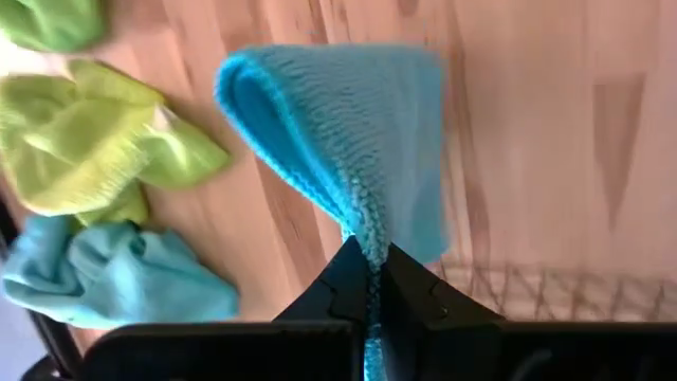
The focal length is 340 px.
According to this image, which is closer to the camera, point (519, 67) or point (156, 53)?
point (519, 67)

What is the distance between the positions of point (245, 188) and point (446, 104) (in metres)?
0.191

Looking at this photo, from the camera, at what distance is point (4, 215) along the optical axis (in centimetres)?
38.9

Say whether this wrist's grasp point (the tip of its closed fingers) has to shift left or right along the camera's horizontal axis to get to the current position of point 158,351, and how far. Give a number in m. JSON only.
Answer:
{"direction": "left", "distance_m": 0.029}

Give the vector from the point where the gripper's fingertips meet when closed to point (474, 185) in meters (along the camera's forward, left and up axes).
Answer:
(0.168, -0.098, 0.026)

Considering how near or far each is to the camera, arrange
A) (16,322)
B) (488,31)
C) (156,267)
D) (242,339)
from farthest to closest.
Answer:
(16,322)
(156,267)
(488,31)
(242,339)

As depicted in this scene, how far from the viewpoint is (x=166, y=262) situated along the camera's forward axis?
320mm

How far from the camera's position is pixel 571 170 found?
0.850 ft

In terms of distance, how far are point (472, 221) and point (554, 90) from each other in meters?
0.115

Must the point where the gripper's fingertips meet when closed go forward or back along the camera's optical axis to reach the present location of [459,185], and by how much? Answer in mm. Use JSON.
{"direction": "forward", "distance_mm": 170}

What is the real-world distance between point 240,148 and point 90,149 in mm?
131

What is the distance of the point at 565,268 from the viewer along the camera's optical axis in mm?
281

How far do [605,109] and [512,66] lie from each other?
0.073m

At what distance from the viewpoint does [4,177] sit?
1.237 feet

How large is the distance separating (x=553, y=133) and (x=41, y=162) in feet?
1.470

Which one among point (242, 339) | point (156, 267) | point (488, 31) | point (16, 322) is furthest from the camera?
point (16, 322)

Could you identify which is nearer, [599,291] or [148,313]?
[599,291]

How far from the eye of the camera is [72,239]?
0.339m

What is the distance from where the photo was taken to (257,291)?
352 millimetres

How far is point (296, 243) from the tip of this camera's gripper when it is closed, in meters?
0.225

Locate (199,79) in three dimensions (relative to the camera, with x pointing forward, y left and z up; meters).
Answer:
(0.300, 0.125, 0.100)

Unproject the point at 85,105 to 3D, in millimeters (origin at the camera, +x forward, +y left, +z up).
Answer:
(307, 232, 80)

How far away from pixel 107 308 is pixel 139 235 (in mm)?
79

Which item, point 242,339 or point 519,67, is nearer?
point 242,339

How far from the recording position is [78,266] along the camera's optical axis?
13.25 inches

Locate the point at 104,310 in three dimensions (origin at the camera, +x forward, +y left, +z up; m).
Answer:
(0.331, 0.231, -0.114)

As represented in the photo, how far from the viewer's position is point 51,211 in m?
0.315
